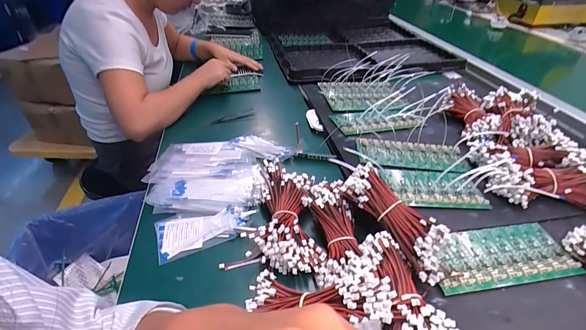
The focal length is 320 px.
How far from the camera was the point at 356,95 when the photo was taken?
0.783m

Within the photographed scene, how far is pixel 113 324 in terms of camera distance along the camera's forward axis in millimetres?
261

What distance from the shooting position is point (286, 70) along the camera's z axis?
2.955 ft

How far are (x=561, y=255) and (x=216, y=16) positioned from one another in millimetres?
1462

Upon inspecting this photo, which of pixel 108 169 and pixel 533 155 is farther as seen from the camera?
pixel 108 169

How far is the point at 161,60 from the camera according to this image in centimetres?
79.3

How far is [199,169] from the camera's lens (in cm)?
57.1

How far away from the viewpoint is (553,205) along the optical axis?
1.603 ft

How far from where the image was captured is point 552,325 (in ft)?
1.167

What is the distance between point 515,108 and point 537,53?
1022mm

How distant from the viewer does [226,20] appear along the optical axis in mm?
1364

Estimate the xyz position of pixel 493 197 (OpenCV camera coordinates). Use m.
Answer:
(0.309, 0.050, 0.494)

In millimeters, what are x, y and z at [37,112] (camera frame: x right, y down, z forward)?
(-1166, -240, 1457)

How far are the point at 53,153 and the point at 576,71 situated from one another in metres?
2.348

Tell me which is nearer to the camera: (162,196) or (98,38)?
(162,196)

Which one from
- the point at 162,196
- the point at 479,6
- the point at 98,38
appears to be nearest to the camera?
the point at 162,196

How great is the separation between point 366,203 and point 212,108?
482 millimetres

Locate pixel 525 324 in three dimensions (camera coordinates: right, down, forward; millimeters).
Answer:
(261, 179, 359)

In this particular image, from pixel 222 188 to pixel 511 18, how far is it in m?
1.447

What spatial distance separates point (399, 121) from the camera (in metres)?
0.677

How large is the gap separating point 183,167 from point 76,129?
1.226 metres

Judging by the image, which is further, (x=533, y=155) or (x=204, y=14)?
(x=204, y=14)

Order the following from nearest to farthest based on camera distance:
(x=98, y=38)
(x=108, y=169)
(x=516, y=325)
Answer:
1. (x=516, y=325)
2. (x=98, y=38)
3. (x=108, y=169)
